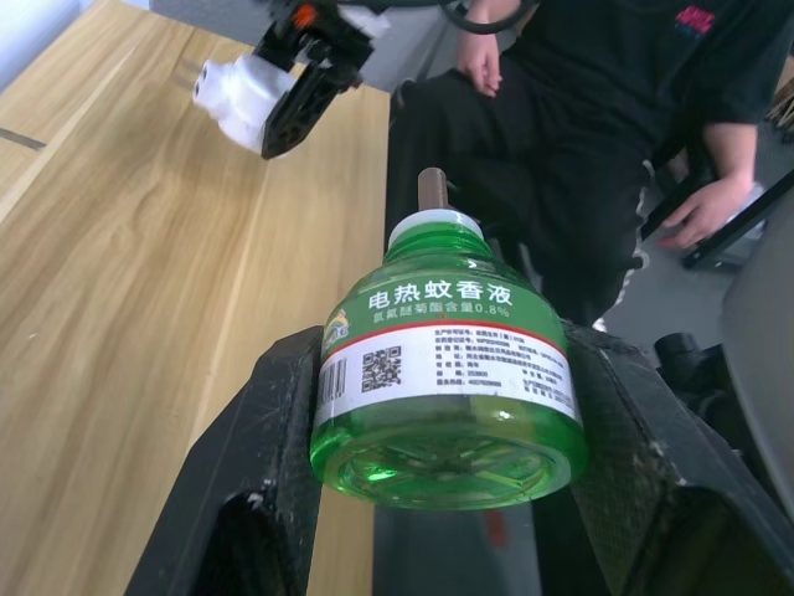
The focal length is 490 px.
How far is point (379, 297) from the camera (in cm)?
7.5
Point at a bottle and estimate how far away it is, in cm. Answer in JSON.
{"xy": [447, 374], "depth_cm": 6.3}
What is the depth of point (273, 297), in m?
0.324
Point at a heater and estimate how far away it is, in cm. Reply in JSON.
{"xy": [235, 94], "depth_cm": 29.6}
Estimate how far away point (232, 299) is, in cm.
31.1
